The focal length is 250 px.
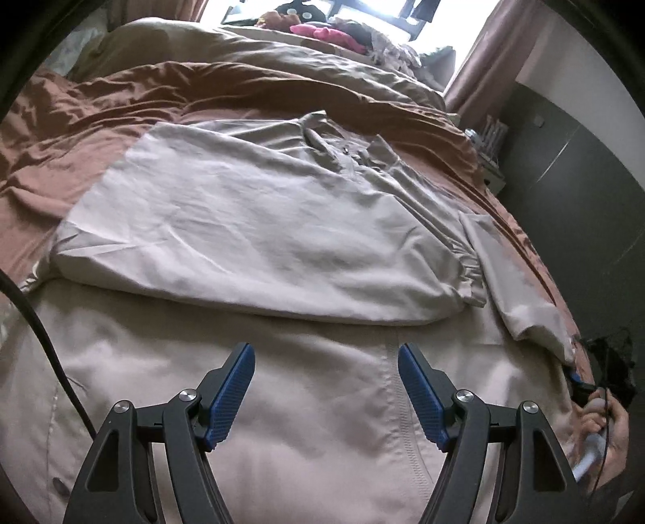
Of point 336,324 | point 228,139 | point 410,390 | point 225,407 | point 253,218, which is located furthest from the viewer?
point 228,139

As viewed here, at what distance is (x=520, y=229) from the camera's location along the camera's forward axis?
1.751 ft

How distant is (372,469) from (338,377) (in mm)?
70

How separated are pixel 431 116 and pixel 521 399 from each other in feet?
2.601

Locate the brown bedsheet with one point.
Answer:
(81, 120)

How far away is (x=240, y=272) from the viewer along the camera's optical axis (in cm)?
17.9

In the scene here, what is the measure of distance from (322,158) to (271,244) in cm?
19.7

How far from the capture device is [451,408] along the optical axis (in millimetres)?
67

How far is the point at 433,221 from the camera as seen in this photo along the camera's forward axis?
0.331 meters

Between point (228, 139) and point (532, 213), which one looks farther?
point (532, 213)

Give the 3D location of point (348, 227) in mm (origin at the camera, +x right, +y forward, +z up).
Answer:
(26, 255, 55)

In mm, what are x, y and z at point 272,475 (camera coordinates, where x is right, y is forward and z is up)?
(-29, 105, -110)

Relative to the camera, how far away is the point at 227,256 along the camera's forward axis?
18.5 cm

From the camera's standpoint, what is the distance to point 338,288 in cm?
20.0

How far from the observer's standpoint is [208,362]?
135mm

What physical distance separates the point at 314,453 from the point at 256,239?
17.0 centimetres

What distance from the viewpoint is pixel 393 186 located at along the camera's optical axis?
343 millimetres

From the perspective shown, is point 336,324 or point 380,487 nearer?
point 380,487
